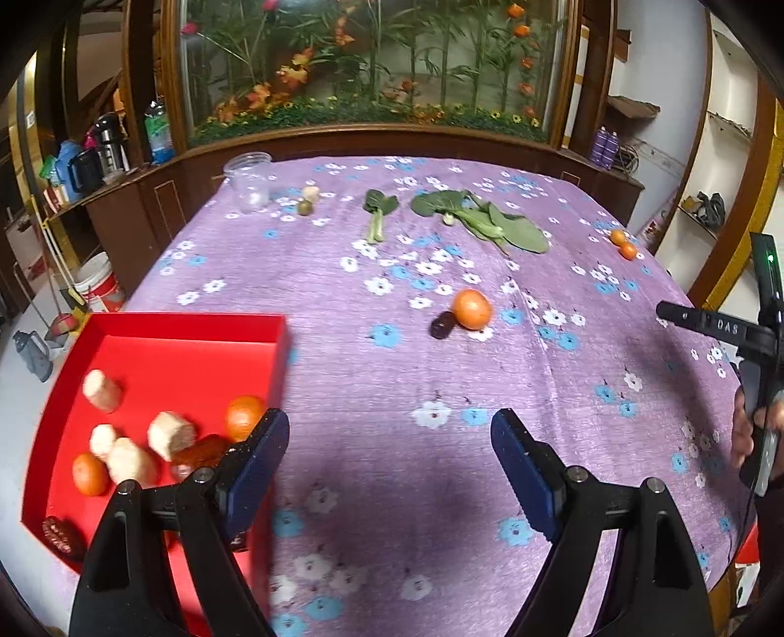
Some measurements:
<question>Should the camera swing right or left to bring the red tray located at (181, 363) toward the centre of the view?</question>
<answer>left</answer>
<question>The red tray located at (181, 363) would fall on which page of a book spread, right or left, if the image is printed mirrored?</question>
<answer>right</answer>
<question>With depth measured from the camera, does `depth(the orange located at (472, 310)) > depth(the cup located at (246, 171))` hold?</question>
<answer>no</answer>
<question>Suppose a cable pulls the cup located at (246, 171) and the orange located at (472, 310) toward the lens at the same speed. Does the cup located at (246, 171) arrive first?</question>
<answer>no</answer>
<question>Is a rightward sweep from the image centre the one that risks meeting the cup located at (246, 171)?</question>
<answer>no</answer>
